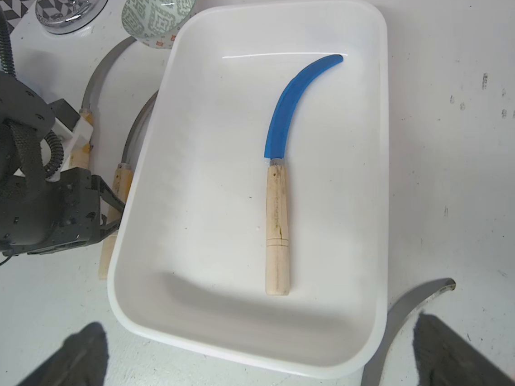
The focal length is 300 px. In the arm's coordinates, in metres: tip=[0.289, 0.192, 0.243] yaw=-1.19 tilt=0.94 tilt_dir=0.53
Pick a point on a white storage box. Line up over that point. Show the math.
White storage box: at (207, 207)
Going straight down, the gripper lands at: (286, 325)
Offset right in the picture: about -0.084 m
Offset up in the picture: about 0.116 m
Picture right, in the arm's axes = (cos(yaw), sin(yaw)) = (cos(-1.19), sin(-1.19)) = (0.372, -0.928)
Picture up, in the arm's axes = (-sin(yaw), cos(yaw)) = (0.928, 0.372)
Move = offset right * picture right + offset up * picture up = -0.084 * (0.372, -0.928) + 0.116 * (0.928, 0.372) = (0.076, 0.121) m
Target = tip + move = (0.289, 0.192) + (0.076, 0.121) = (0.365, 0.313) m
Length of the move = sqrt(0.076^2 + 0.121^2) = 0.143 m
Already lined up (within 0.02 m)? 0.143 >= 0.02, so no
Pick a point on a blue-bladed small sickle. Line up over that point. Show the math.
Blue-bladed small sickle: at (278, 169)
Going straight down, the gripper lands at: (286, 325)
Offset right in the picture: about 0.001 m
Offset up in the picture: about 0.146 m
Picture right, in the arm's axes = (cos(yaw), sin(yaw)) = (cos(-1.19), sin(-1.19)) = (0.372, -0.928)
Picture up, in the arm's axes = (-sin(yaw), cos(yaw)) = (0.928, 0.372)
Move = offset right * picture right + offset up * picture up = 0.001 * (0.372, -0.928) + 0.146 * (0.928, 0.372) = (0.136, 0.053) m
Target = tip + move = (0.289, 0.192) + (0.136, 0.053) = (0.425, 0.245) m
Length of the move = sqrt(0.136^2 + 0.053^2) = 0.146 m
Already lined up (within 0.02 m)? 0.146 >= 0.02, so no
